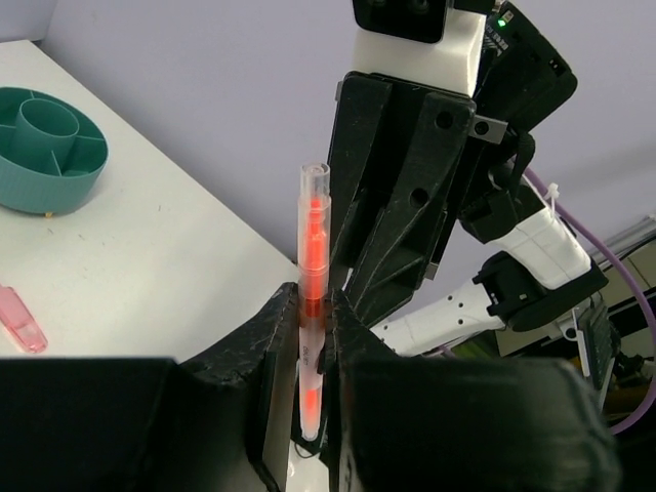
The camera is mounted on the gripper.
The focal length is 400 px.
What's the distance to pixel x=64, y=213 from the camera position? It's about 55.9 cm away.
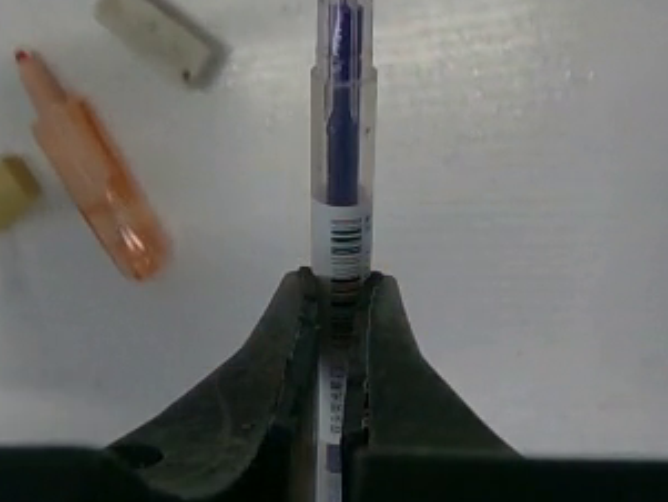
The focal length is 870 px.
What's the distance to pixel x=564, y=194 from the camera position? It's about 30.2 cm away.
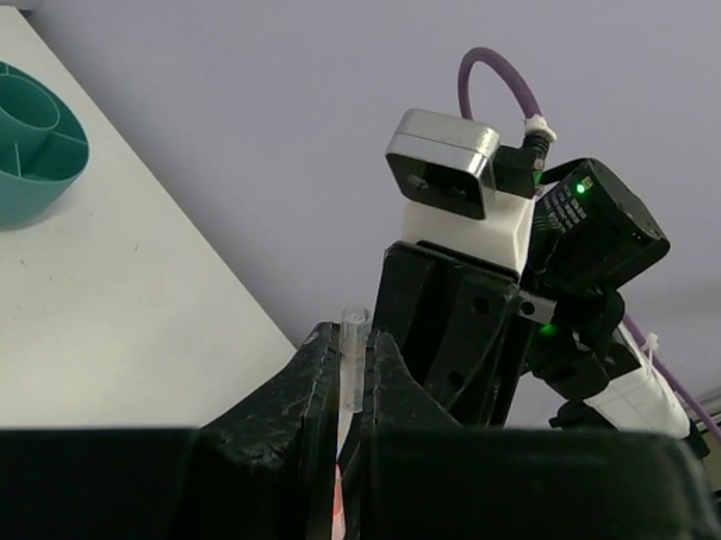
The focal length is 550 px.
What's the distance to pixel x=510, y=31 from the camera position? It's about 65.1 cm away.
